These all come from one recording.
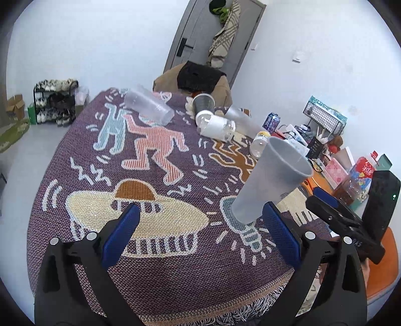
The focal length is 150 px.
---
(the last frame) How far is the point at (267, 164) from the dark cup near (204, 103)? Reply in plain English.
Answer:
About 40.0cm, straight-line.
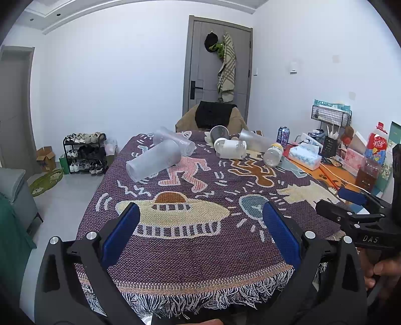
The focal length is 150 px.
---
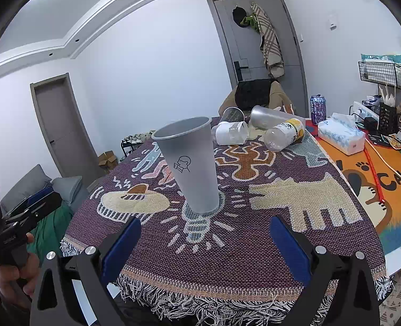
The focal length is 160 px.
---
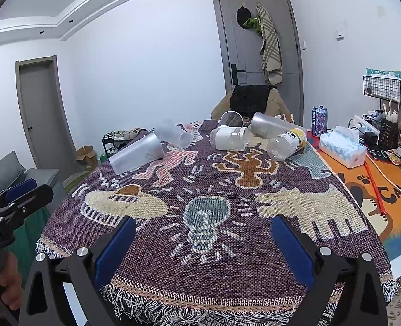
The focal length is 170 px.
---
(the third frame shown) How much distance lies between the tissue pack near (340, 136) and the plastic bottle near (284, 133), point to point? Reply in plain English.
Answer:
It's about 16.5cm.
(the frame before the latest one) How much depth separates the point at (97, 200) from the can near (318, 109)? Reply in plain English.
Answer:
It's 7.2cm farther away.
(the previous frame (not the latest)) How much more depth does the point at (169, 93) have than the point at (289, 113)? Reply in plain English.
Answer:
Looks like 133.5cm.
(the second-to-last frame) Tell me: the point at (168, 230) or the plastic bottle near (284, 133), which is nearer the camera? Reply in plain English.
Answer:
Pretty sure it's the point at (168, 230).
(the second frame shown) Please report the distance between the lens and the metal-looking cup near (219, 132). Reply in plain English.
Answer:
Roughly 65.3cm from the viewpoint.
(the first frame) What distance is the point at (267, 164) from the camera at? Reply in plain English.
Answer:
The camera is 19.1cm from the point at (267, 164).
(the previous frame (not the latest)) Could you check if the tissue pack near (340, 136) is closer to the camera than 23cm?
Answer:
no
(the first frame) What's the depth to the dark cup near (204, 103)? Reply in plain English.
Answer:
Roughly 52.3cm.
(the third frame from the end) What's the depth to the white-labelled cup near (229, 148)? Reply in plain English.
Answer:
Maybe 52.8cm.
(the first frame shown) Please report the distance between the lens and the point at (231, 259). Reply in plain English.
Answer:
Roughly 20.2cm from the viewpoint.
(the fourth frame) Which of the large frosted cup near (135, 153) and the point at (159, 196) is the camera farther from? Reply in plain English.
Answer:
The more distant is the large frosted cup near (135, 153).
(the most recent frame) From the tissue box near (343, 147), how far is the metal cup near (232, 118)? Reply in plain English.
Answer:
Roughly 37.6cm in a straight line.
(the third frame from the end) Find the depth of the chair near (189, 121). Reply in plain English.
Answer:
The chair near (189, 121) sits about 125.0cm away.
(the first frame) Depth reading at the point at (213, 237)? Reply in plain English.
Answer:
Maybe 22.4cm.
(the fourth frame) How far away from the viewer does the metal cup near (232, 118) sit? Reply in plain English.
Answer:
It's 57.7cm away.
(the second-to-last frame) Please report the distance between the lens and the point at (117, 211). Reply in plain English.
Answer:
33.9cm.
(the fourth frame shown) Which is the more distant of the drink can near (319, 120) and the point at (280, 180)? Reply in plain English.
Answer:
The drink can near (319, 120), it's more distant.
